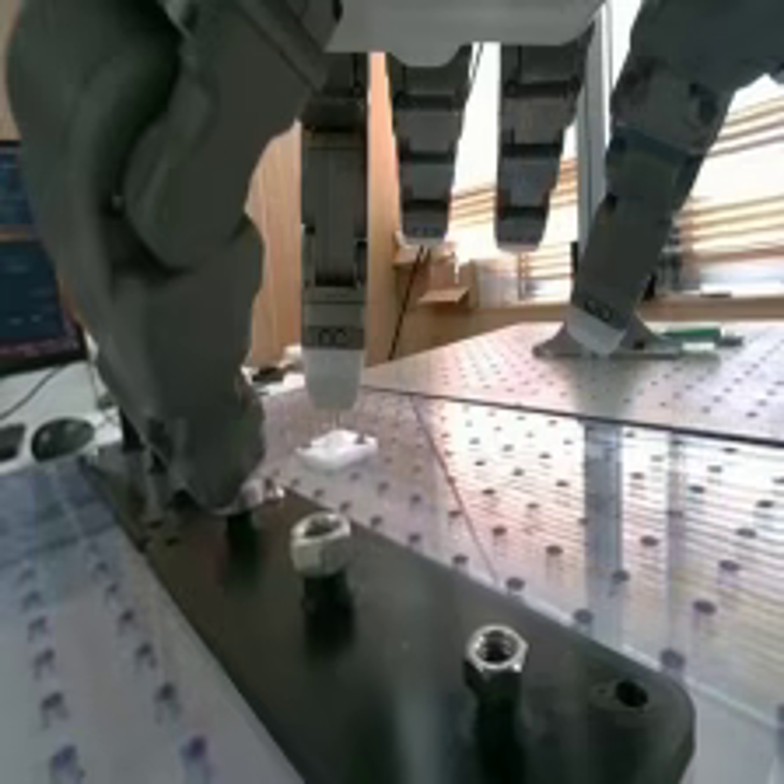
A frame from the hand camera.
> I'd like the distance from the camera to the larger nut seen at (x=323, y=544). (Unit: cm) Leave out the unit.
14.6
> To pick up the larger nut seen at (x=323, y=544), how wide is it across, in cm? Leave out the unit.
1.8
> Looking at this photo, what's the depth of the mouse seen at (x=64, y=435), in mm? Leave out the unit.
660
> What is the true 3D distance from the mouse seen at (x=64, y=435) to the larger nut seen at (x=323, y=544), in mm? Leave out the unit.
676
